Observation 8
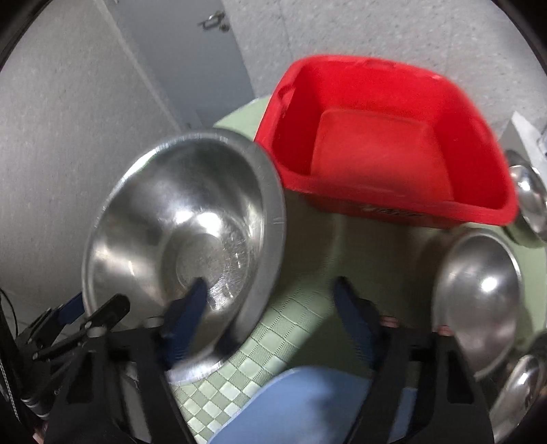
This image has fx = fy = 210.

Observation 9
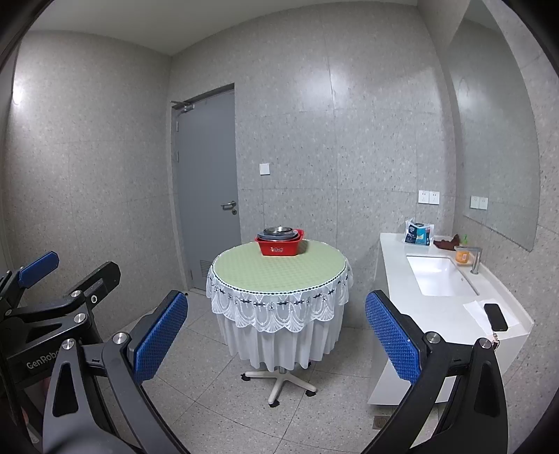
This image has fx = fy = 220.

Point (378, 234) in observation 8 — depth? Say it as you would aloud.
seven inches
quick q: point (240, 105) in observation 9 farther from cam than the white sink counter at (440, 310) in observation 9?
yes
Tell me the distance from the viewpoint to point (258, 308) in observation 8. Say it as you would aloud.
four inches
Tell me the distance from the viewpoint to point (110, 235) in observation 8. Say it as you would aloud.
seven inches
